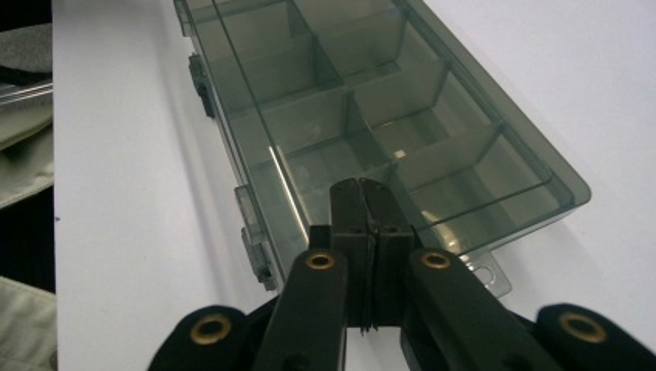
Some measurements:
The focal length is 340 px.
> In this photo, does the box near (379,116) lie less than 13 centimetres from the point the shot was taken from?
No
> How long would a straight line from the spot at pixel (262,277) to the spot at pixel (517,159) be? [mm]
132 millimetres
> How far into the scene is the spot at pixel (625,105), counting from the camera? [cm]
22.2 centimetres
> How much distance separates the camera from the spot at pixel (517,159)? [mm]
164 millimetres
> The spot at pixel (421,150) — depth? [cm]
15.6 centimetres
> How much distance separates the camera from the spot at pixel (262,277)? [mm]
133 millimetres
